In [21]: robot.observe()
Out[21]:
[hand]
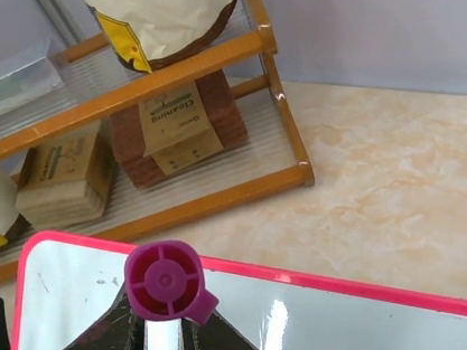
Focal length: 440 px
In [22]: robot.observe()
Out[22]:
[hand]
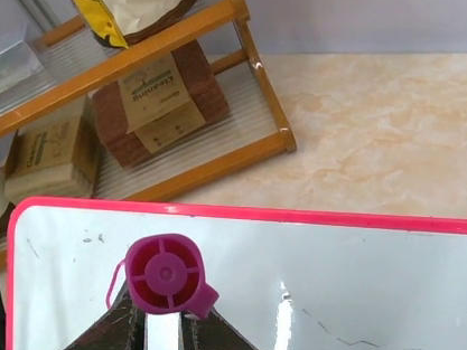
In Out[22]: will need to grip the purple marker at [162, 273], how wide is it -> 0.7 in.
